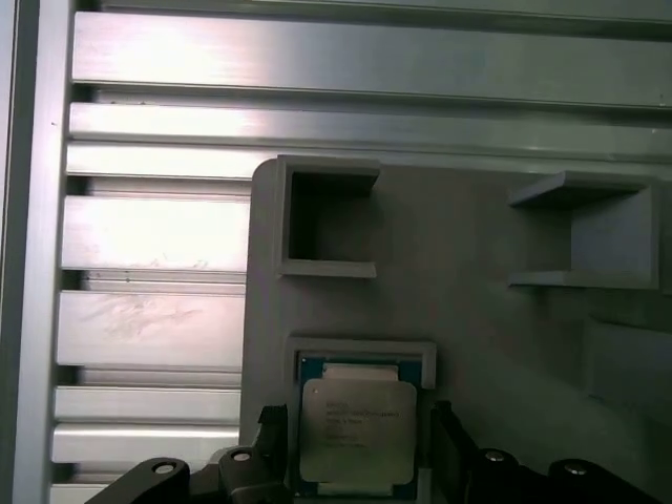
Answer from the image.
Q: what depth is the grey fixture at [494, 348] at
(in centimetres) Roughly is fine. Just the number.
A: 17
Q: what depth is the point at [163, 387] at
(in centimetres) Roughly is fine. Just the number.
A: 17
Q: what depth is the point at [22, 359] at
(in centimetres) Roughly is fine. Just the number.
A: 17
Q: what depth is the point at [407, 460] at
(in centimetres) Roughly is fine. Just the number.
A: 15
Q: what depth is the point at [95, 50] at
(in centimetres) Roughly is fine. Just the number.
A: 18
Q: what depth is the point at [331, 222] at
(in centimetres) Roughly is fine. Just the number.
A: 17
